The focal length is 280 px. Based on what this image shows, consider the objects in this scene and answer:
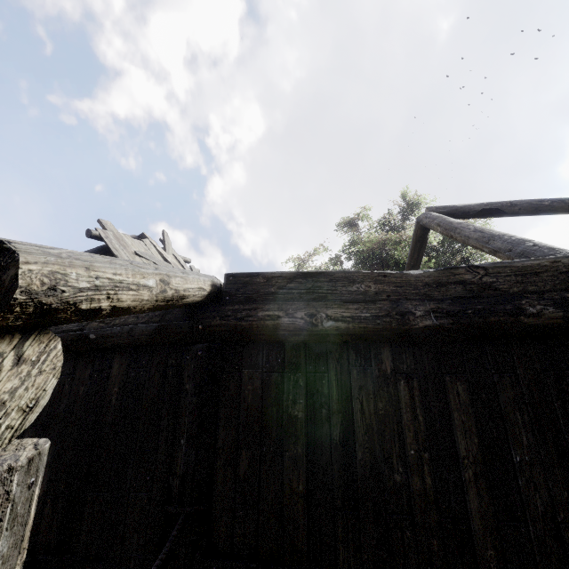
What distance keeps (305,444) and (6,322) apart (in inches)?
103

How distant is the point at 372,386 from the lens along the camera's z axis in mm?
3002

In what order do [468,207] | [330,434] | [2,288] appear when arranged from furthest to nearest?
[468,207], [330,434], [2,288]

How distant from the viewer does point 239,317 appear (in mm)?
3230

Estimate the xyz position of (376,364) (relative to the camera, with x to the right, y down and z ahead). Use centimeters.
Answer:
(99, 87, 307)

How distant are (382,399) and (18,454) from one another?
2.82m

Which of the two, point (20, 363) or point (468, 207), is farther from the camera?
point (468, 207)

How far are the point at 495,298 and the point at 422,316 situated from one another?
814 mm

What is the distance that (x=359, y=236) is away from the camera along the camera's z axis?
57.2ft

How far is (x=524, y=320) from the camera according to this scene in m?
2.91

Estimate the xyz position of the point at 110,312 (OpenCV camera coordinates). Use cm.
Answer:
(-111, 18, 181)

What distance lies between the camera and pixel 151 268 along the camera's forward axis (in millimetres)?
2211

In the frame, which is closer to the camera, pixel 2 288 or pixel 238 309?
pixel 2 288

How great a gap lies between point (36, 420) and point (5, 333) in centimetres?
295

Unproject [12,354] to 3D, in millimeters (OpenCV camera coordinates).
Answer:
(-1264, 324, 1319)

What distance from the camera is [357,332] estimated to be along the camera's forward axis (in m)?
3.11

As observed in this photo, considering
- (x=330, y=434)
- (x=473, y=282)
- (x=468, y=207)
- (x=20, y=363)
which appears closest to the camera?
(x=20, y=363)

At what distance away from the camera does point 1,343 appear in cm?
127

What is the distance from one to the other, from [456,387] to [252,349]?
2.18 m

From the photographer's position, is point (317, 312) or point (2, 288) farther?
point (317, 312)

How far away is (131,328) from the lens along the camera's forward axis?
3.37 metres

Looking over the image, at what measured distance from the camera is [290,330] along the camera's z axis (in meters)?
3.17

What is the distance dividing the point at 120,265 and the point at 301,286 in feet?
6.62
